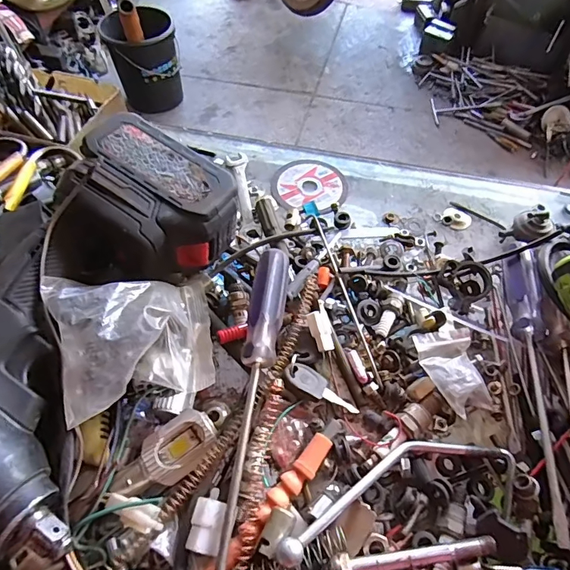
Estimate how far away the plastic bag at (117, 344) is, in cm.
28.9
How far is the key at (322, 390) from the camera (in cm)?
31.5
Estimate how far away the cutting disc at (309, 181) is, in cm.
44.1
